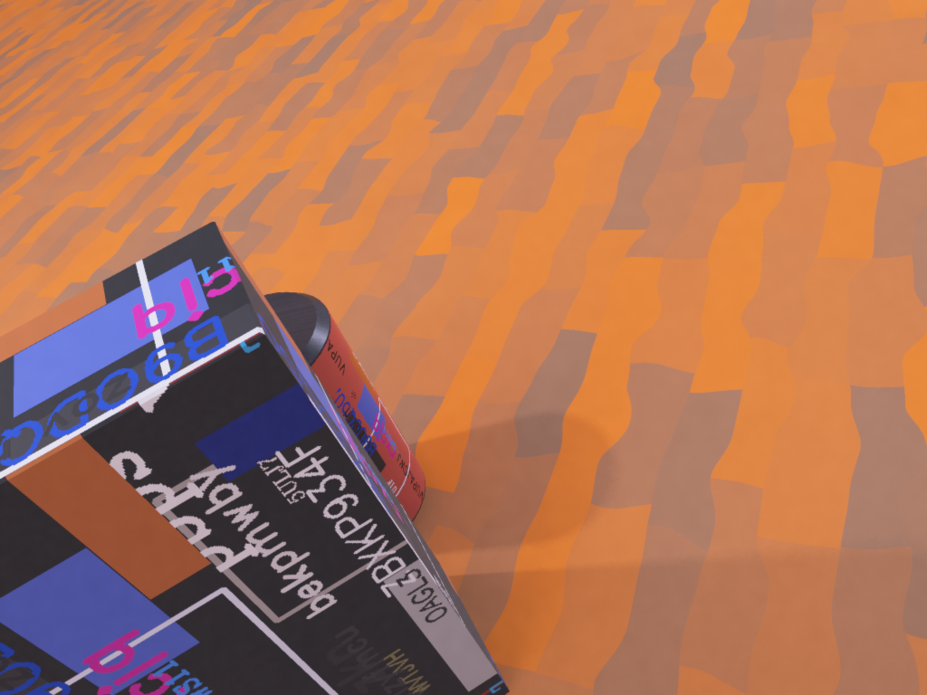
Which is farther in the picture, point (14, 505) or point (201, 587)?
point (201, 587)

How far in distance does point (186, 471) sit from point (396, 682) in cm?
13.2

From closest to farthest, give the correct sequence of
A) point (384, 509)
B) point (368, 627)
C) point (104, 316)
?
point (104, 316)
point (384, 509)
point (368, 627)

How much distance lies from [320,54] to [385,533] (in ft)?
2.461

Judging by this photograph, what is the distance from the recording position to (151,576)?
8.25 inches

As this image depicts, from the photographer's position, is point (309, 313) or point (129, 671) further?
point (309, 313)

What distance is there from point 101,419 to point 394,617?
0.124m

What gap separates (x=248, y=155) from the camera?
2.474 feet

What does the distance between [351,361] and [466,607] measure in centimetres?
11.9

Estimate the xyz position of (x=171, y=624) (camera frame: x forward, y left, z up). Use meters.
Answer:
(0.222, 0.081, -0.077)

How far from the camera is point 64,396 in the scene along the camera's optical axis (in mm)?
191

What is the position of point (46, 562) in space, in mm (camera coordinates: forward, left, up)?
(193, 100, -52)

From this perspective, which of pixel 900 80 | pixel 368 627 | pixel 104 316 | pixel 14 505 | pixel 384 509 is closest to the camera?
pixel 14 505

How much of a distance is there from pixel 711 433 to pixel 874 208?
175 mm

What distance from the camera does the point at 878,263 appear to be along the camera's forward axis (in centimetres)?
41.5

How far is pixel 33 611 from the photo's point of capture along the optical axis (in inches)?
7.85

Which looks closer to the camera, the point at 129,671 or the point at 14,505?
the point at 14,505

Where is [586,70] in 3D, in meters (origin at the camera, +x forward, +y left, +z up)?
(0.660, -0.101, 0.228)

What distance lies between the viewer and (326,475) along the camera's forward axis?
216mm

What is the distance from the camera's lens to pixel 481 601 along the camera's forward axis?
1.158 ft

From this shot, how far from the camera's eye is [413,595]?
260mm

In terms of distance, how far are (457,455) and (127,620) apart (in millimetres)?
220

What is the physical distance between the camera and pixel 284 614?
0.239 m
